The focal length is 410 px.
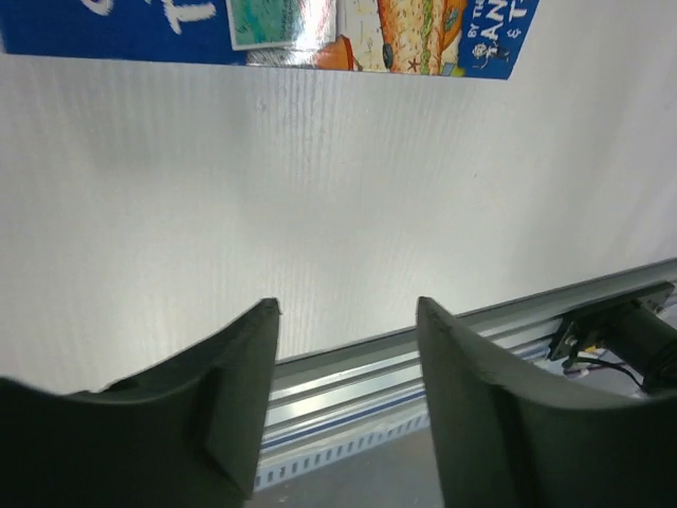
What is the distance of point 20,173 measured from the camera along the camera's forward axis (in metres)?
0.15

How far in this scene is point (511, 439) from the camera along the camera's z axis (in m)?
0.06

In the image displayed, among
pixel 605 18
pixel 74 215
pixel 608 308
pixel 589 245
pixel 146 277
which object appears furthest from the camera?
pixel 608 308

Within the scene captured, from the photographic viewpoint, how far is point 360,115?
202 mm

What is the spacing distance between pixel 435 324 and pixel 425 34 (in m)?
0.12

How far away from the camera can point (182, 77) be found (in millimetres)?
159

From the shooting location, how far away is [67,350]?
0.20 meters

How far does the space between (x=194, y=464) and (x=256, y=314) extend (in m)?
0.05

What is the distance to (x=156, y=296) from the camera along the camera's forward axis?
0.689ft

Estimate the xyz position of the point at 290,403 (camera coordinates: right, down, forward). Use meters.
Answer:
(-0.041, 0.113, 0.312)

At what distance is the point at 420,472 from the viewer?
1.712ft

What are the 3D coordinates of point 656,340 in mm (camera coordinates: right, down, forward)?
(333, 91, 435)

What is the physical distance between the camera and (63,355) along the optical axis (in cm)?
20.6

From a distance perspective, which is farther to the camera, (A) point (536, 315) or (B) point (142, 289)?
(A) point (536, 315)

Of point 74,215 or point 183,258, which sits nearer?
point 74,215

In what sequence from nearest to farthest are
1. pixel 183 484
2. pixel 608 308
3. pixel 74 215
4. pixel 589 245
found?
pixel 183 484
pixel 74 215
pixel 589 245
pixel 608 308

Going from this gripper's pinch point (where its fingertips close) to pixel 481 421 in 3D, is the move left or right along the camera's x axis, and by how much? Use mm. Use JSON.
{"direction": "right", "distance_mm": 24}

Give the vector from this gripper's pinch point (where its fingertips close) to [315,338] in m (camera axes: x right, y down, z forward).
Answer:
(-0.020, 0.038, 0.134)

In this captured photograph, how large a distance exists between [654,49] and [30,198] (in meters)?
0.36

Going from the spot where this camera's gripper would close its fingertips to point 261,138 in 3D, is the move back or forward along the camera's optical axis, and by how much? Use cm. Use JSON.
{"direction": "forward", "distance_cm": 3.8}

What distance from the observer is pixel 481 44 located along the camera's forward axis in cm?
18.4

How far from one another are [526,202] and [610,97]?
0.282 ft

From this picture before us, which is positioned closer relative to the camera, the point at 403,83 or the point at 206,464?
the point at 206,464

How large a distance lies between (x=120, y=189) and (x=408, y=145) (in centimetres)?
14.3

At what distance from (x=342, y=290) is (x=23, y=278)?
0.17 meters

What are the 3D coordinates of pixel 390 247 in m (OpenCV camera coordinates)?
(0.030, -0.005, 0.264)

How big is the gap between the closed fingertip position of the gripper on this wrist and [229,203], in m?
0.09
